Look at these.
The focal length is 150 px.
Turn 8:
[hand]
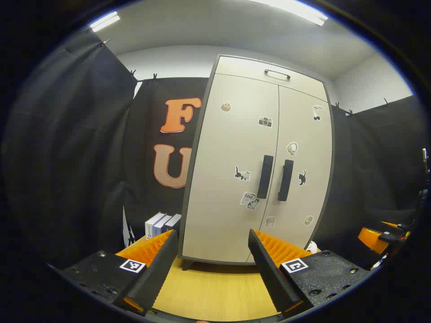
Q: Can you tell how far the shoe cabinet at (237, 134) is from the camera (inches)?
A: approximately 16.8 in
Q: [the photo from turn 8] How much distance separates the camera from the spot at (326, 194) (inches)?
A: approximately 14.9 in
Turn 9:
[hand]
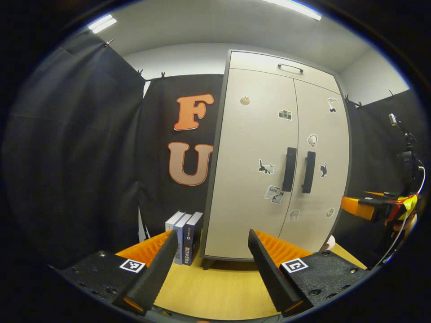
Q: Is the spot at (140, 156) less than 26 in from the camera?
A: nope
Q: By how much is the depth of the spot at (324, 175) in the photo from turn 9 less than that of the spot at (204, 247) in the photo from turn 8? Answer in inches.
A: 2.3 in
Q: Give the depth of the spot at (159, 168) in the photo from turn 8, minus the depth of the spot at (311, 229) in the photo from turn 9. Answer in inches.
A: 22.2 in
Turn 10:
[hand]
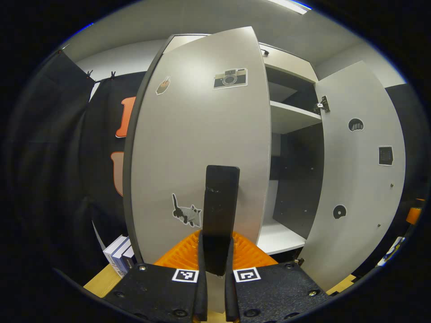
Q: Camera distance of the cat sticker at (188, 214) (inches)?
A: approximately 7.3 in
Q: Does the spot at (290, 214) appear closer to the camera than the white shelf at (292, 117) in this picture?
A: nope
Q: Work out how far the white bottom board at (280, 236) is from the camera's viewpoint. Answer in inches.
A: approximately 16.0 in
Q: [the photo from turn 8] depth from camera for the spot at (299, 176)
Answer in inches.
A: approximately 15.8 in
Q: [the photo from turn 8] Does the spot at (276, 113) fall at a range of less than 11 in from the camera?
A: nope
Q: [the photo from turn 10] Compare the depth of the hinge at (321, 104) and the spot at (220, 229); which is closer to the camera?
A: the spot at (220, 229)
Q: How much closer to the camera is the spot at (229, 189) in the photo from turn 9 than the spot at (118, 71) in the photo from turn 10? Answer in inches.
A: 9.1 in
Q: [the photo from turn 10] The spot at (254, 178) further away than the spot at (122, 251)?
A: nope
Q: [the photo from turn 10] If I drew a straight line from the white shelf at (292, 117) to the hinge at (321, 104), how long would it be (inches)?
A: approximately 4.5 in
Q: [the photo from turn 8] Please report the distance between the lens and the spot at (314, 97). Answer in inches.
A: approximately 16.2 in
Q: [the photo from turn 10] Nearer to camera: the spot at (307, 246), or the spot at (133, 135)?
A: the spot at (133, 135)
